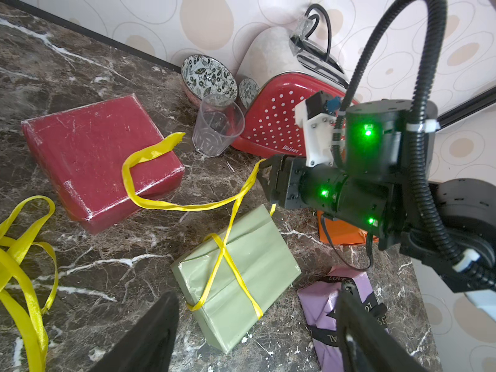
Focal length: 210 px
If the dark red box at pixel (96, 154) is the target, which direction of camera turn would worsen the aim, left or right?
right
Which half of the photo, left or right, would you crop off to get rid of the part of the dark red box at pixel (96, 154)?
left
